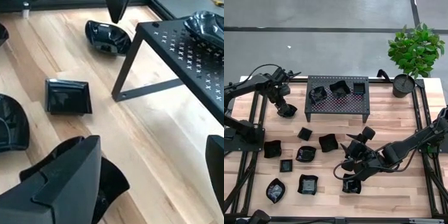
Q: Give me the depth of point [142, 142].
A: 393 millimetres
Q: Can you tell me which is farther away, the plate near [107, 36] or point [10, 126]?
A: the plate near [107, 36]
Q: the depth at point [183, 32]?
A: 351 millimetres
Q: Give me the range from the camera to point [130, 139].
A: 391 millimetres
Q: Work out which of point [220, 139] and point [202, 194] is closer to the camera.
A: point [220, 139]
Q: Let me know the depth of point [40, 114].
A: 381 millimetres
